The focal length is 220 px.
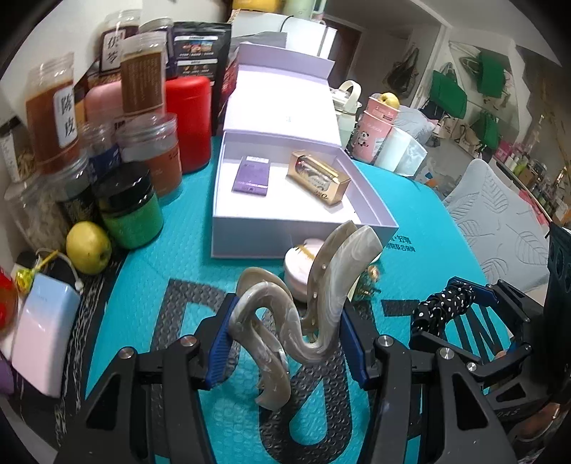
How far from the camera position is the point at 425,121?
58.8 centimetres

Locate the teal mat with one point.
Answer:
[178,250]

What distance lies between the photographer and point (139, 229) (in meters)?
0.20

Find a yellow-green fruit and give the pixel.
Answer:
(88, 247)

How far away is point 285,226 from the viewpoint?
214 millimetres

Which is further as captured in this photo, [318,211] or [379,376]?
[318,211]

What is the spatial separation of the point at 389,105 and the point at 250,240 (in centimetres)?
47.2

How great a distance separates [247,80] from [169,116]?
23.7 centimetres

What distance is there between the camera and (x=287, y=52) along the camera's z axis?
357 mm

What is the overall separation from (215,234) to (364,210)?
0.23 m

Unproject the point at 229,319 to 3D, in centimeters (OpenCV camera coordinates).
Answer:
(-2.5, 3.5, 9.3)

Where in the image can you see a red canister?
(188,125)

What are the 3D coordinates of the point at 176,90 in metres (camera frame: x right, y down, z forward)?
(-0.146, -0.204, 0.219)

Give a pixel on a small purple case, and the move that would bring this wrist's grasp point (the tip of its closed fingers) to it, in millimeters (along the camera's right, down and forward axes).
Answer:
(251,175), offset (-50, -136, 192)

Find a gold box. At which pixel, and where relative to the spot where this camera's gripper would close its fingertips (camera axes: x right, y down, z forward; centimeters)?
(318, 177), offset (5.5, -13.4, 19.9)

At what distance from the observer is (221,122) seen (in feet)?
1.33

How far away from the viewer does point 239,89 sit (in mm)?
351

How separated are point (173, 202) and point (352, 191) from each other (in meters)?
0.28

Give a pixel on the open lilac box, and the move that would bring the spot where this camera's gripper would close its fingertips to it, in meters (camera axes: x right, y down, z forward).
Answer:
(250, 235), offset (-0.033, -0.040, 0.085)

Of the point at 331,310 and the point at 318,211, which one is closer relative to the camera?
the point at 331,310

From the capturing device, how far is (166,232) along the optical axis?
23.6cm

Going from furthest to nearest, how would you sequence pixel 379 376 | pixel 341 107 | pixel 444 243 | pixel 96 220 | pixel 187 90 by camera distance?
pixel 341 107
pixel 444 243
pixel 187 90
pixel 96 220
pixel 379 376

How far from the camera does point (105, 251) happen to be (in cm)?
17.3
